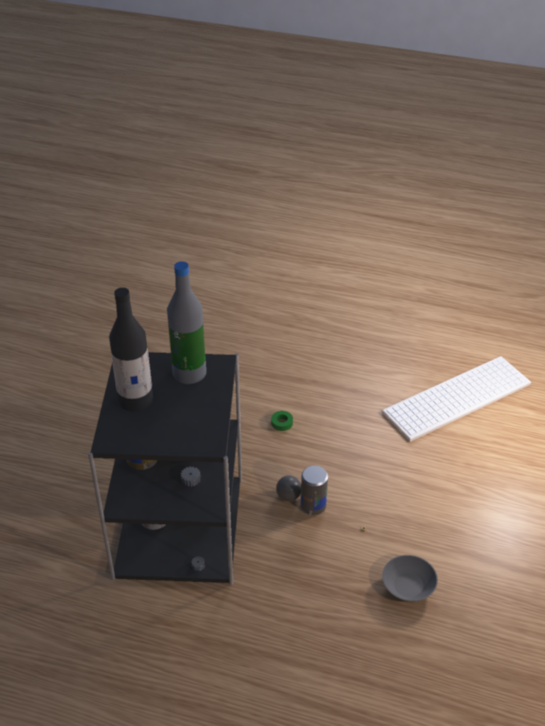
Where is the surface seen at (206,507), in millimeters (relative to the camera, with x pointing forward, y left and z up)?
(2217, 148, -325)

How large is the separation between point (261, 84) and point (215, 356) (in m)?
2.27

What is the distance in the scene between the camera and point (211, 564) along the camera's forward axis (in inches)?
92.99

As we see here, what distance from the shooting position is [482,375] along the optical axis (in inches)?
112.34

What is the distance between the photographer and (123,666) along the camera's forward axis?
218.1cm

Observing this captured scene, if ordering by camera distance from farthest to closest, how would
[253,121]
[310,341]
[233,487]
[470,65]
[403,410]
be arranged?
[470,65] → [253,121] → [310,341] → [403,410] → [233,487]

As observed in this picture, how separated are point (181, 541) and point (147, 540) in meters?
0.08

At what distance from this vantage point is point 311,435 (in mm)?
2696

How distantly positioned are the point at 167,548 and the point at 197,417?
1.446ft

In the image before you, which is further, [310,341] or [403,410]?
[310,341]

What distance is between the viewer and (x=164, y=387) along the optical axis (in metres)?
2.19

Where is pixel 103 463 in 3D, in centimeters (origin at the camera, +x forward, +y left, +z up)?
(262.1, 44.8, -26.7)

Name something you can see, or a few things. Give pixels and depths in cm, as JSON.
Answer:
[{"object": "gear", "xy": [198, 563], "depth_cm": 234.3}]

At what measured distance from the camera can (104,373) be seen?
9.437 feet

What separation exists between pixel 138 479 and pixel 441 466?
0.83 meters

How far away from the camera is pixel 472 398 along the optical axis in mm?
2780

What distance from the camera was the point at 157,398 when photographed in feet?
7.12
